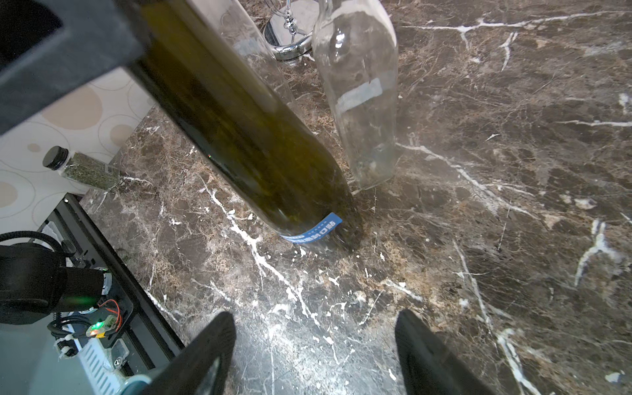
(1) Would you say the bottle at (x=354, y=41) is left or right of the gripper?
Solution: Right
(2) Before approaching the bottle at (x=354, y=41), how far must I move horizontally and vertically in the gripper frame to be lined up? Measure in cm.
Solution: 2.3 cm right, 10.7 cm up
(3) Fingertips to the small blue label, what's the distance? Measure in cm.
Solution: ~7.5 cm
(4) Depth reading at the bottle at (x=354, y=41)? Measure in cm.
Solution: ~13.9 cm
